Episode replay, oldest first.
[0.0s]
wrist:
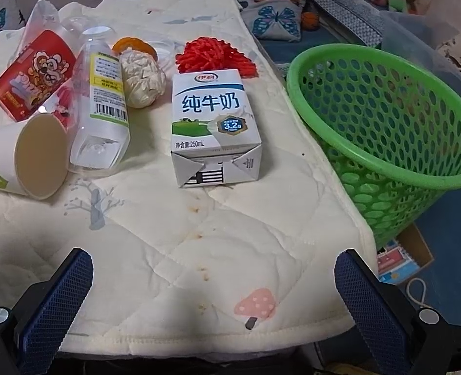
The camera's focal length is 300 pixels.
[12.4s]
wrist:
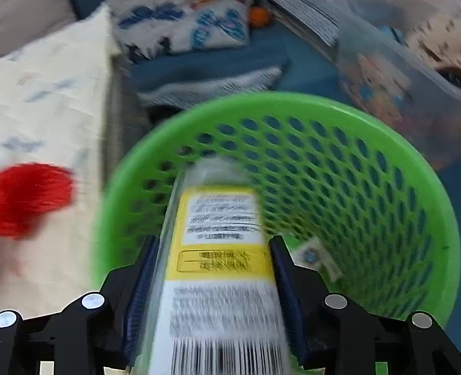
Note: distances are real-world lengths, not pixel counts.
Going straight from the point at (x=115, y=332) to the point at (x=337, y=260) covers 341 millimetres.
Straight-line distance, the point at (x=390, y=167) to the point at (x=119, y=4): 1109 millimetres.
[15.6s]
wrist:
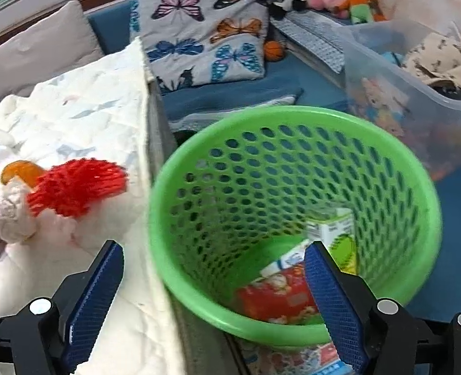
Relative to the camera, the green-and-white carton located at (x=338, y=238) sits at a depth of 355 millimetres.
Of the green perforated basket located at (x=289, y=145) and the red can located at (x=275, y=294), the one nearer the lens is the red can.
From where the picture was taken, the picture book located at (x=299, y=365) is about 358 millimetres away.
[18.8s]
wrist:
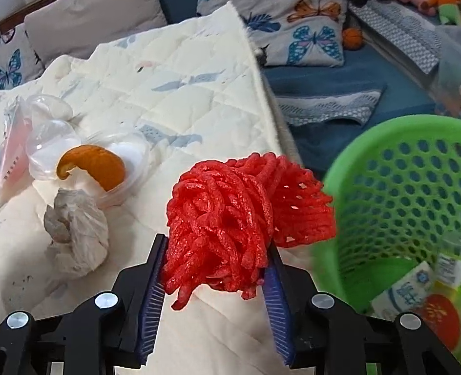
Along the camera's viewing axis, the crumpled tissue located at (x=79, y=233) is 179 millimetres out.
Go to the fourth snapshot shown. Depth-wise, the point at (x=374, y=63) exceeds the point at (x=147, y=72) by 504 millimetres.
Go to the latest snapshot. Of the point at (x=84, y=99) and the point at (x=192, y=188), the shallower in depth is the point at (x=192, y=188).
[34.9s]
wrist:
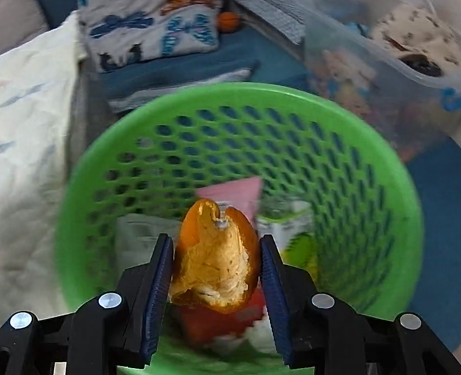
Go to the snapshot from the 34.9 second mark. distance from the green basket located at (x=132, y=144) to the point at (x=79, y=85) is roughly 166 millimetres
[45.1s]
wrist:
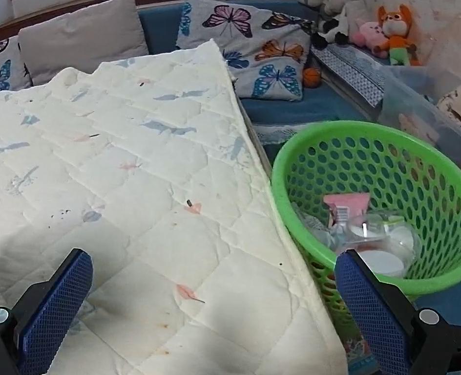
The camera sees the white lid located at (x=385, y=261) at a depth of 346 millimetres.
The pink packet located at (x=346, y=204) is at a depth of 445 millimetres.
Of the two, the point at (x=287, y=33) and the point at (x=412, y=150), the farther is the point at (x=287, y=33).
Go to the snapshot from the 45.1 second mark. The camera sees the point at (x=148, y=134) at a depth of 402 millimetres.
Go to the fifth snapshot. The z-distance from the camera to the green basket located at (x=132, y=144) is 269 millimetres.
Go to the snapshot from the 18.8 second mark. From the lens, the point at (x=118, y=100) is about 367 millimetres away.
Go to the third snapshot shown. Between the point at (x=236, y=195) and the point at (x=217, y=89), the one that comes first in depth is the point at (x=236, y=195).
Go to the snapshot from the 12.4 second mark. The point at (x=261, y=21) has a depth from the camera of 1006 millimetres.
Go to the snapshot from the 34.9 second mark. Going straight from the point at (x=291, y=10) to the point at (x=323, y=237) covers 754 millimetres.
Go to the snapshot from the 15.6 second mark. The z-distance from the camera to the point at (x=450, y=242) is 490 millimetres.
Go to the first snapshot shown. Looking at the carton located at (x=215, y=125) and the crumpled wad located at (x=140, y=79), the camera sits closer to the carton.
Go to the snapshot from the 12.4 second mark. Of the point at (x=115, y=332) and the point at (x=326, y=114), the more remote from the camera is the point at (x=326, y=114).
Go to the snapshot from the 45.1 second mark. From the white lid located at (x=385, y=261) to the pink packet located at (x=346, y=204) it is 121 millimetres.
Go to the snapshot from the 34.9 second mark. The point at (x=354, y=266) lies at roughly 257 millimetres from the camera.
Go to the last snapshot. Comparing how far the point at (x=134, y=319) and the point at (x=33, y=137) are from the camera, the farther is the point at (x=33, y=137).
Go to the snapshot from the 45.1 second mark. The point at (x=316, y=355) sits 185 millimetres from the camera.
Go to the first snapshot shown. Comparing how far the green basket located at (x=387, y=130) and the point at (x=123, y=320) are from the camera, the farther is the green basket located at (x=387, y=130).
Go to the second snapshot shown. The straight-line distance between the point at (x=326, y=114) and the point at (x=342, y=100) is 526 millimetres.
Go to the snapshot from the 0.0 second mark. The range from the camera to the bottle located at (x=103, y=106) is 215 millimetres.
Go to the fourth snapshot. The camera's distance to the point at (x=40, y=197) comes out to 267 millimetres.
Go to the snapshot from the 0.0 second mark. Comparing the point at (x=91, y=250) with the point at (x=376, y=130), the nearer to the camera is the point at (x=91, y=250).
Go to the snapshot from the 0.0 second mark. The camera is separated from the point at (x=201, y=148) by 203 millimetres.
